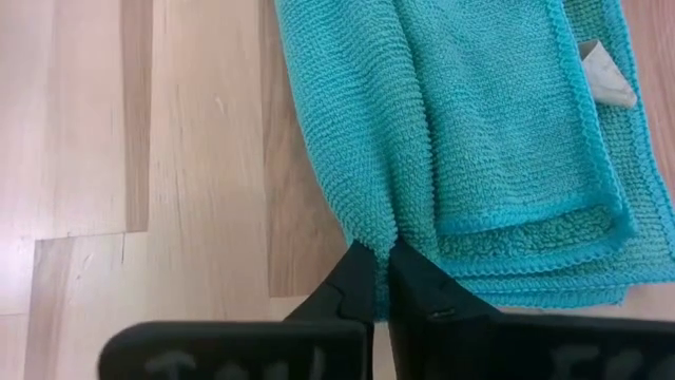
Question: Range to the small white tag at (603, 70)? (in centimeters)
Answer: 11.1

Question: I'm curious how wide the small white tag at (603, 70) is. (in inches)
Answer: 0.4

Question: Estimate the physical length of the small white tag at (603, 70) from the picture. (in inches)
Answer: 1.0

